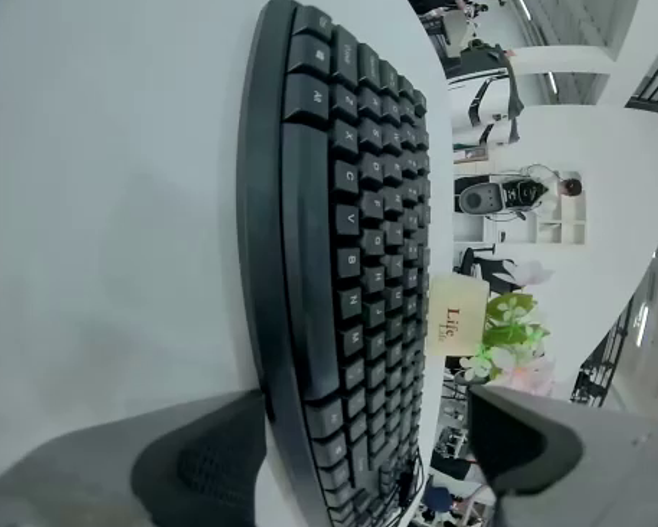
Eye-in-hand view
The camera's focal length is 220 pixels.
The additional distance from the camera to the point at (x=532, y=127), beyond the point at (x=441, y=323), is 1.51 m.
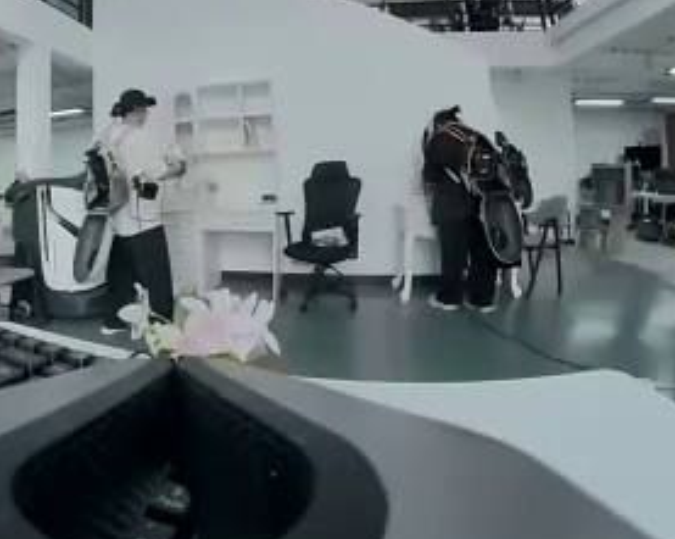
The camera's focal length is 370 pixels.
The additional distance from the camera to the point at (x=198, y=269), beyond the point at (x=32, y=181), is 0.98 m.
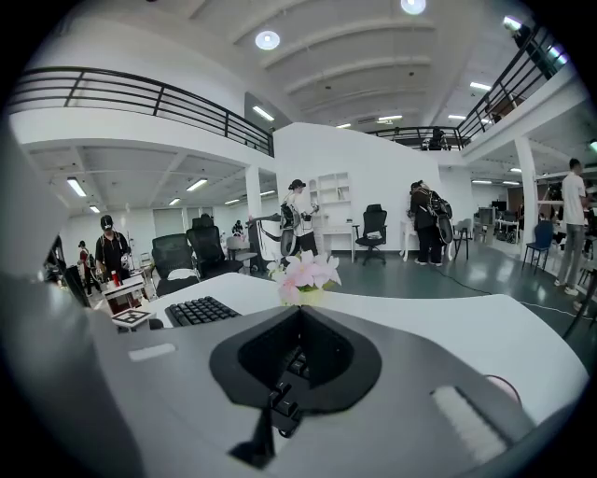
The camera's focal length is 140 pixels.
The additional distance from the camera to the point at (x=288, y=114), beyond the point at (x=198, y=130), is 2.43 m.
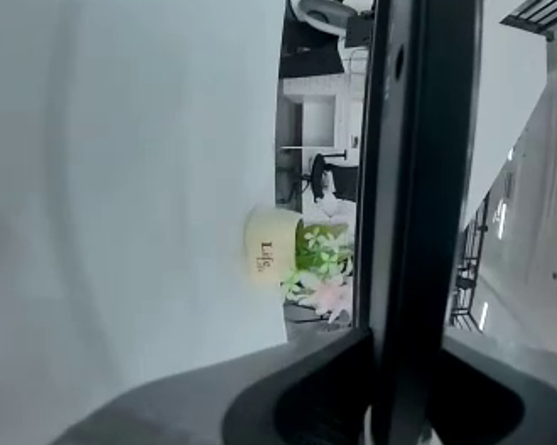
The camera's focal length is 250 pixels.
The additional distance from the camera to the point at (x=260, y=101), beyond the point at (x=426, y=135), is 0.37 m.
